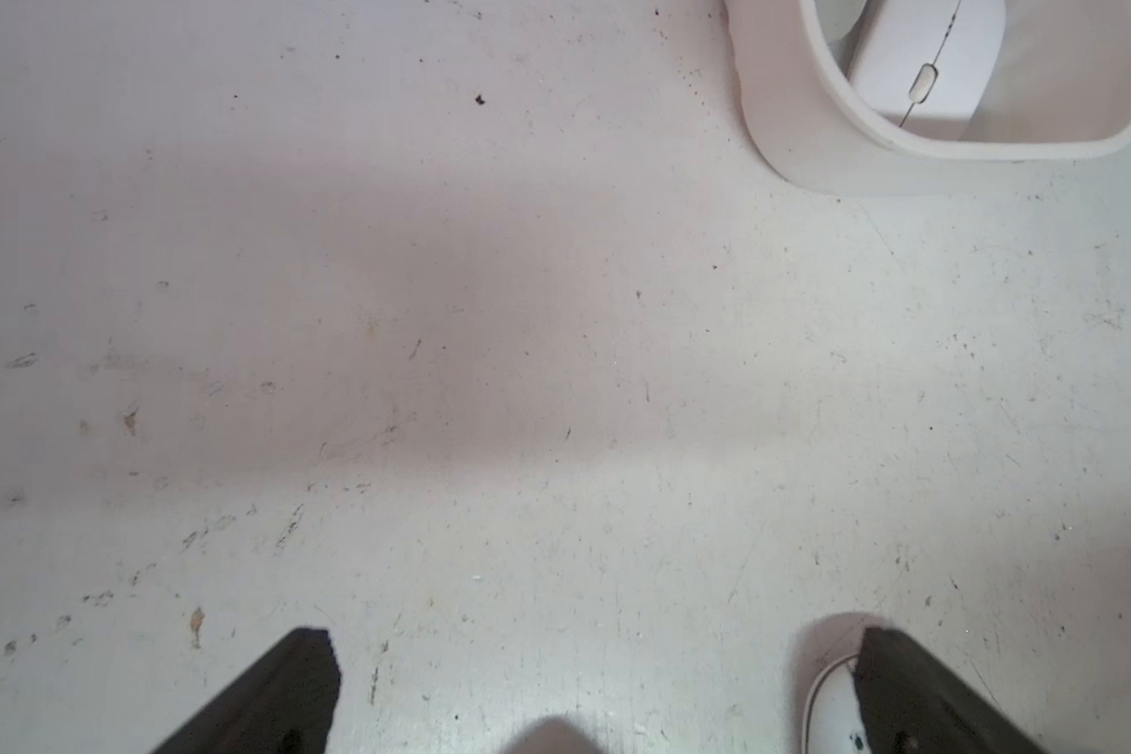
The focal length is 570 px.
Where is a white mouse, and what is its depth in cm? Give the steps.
Location: (932, 24)
Edge pixels: (865, 15), (997, 58)
Apparent size = sqrt((997 - 865)^2 + (58 - 15)^2) = 139 px
Actual size: about 5.9 cm
Distance from the camera = focal length * actual size / apparent size = 570 * 5.9 / 139 = 24.2 cm
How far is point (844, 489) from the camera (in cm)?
23.5
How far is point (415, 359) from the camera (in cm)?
20.4
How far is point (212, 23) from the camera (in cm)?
20.7
